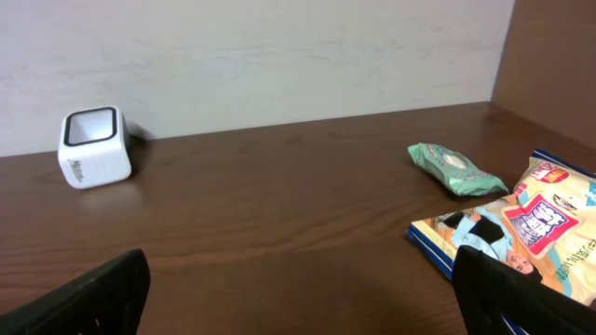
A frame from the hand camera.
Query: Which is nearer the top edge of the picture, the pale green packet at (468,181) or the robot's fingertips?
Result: the pale green packet at (468,181)
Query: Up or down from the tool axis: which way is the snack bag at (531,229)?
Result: down
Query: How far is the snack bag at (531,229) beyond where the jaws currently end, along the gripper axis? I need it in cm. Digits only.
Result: 17.0
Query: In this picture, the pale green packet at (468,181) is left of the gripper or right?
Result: right
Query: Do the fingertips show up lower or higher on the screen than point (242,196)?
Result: lower
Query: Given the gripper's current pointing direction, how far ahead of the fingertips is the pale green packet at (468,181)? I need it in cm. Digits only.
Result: 25.5
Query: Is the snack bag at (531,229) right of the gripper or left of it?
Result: right
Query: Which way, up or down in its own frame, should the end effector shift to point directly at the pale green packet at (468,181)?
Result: down
